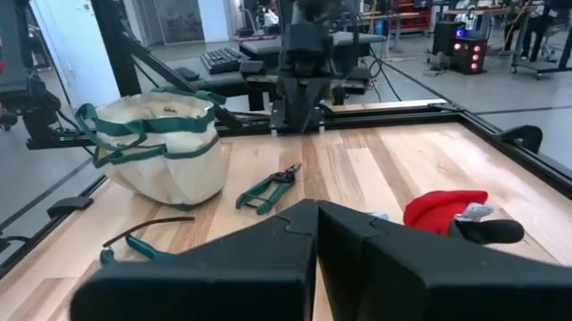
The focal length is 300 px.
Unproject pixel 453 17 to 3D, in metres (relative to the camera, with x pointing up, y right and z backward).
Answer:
(2.108, 2.465, -4.419)

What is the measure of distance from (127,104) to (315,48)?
12.66 inches

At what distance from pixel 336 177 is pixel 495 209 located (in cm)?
22.6

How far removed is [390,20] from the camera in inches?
186.82

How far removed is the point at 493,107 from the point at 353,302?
12.461 ft

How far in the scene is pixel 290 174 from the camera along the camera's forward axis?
1.653 feet

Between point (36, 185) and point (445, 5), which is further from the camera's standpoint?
point (445, 5)

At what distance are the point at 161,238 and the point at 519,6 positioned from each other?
16.633 ft

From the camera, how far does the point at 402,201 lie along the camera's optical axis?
1.424ft

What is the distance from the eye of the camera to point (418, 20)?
476.5cm

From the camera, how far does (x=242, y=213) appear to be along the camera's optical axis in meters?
0.435

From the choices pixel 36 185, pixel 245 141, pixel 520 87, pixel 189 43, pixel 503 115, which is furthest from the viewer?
pixel 189 43

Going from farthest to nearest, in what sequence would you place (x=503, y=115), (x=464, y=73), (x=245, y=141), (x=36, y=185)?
(x=464, y=73) → (x=503, y=115) → (x=36, y=185) → (x=245, y=141)

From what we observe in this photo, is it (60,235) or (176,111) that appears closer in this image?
(60,235)

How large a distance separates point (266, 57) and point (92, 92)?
351.7 centimetres

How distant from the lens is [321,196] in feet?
1.499

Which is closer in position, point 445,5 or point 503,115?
point 503,115

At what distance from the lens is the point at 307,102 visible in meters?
0.424

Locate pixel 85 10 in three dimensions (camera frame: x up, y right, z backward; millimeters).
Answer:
(1634, -2184, -3287)

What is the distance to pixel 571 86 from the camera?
11.730 ft

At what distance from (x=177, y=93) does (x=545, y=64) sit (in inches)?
204.30

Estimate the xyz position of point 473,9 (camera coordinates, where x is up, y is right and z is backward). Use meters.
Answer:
(2.020, 2.508, -4.021)

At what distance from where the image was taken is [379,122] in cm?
68.6
